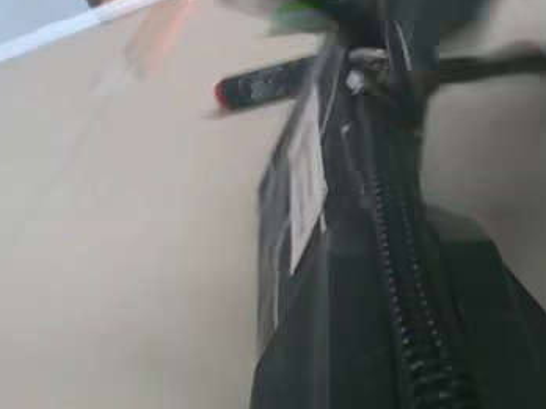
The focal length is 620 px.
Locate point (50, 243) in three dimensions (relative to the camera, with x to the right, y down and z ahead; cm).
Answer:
(-12.5, 2.2, 36.5)

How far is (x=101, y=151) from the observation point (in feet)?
1.430

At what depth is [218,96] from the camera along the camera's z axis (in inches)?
15.35

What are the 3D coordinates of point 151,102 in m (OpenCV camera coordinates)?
(-0.088, -0.076, 0.464)

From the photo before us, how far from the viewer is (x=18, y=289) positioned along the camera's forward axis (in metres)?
0.344

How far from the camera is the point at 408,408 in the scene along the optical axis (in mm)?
58

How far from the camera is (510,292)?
6.8 centimetres

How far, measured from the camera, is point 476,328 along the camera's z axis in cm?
6.3

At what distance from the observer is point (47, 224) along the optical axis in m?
0.387

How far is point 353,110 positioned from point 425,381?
54 millimetres

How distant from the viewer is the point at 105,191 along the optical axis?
38.4cm

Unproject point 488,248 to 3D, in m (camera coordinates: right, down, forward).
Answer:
(0.027, 0.005, 0.074)

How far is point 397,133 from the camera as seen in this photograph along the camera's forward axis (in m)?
0.095
